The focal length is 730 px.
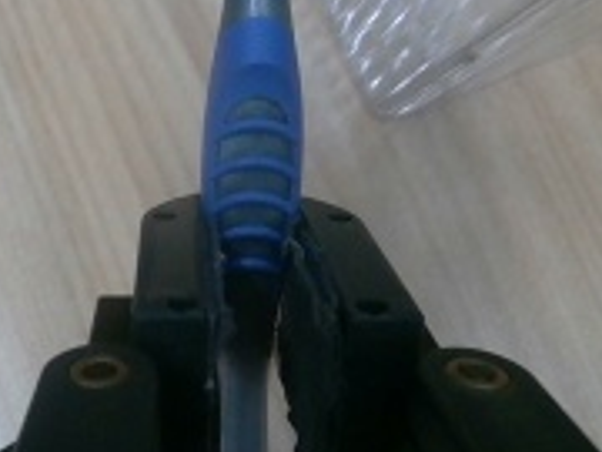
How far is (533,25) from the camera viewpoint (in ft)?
0.42

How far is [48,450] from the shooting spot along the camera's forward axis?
0.06 metres

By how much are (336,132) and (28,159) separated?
0.259 ft

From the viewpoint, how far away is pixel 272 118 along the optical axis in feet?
0.32

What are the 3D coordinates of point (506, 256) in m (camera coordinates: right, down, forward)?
(0.051, 0.008, 0.199)

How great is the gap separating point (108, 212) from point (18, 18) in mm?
56

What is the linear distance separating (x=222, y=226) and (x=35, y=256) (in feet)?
0.30

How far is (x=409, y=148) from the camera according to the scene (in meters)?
0.20

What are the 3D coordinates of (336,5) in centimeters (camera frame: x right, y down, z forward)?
(0.8, -5.5, 18.6)

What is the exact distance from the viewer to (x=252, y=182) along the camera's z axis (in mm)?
96

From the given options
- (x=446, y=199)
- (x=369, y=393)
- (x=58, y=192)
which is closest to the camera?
(x=369, y=393)

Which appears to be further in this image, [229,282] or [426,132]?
[426,132]

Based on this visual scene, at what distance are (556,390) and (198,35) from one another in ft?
0.42

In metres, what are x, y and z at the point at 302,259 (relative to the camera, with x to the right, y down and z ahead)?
(0.000, 0.004, 0.094)

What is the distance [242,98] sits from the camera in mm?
96

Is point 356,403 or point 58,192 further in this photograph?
point 58,192

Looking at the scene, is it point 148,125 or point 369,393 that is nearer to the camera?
point 369,393

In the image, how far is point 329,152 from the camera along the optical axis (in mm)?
192

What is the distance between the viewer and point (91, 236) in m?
0.17

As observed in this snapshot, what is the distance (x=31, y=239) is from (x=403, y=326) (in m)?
0.12

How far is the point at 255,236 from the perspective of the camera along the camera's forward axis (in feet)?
0.32

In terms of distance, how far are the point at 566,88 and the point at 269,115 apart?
0.448 ft

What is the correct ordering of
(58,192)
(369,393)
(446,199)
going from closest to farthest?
(369,393)
(58,192)
(446,199)
